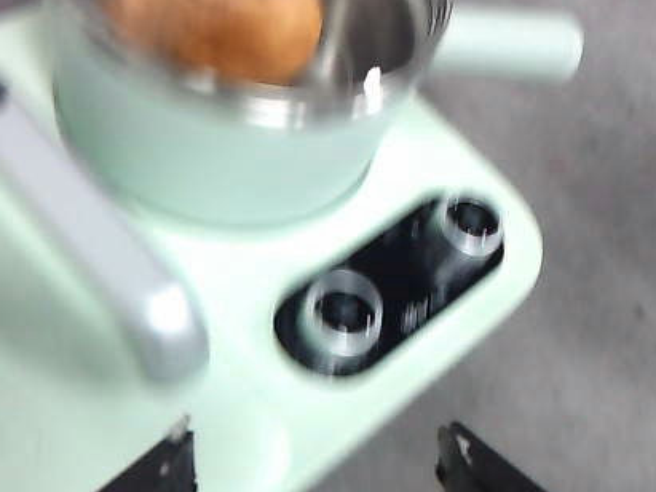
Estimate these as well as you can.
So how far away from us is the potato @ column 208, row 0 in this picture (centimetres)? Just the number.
27.9

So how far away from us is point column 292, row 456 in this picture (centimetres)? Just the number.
27.3

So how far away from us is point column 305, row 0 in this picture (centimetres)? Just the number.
29.4

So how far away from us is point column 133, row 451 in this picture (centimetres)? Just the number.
23.2

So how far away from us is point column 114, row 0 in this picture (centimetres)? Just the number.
28.3

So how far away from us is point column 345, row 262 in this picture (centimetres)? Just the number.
32.3

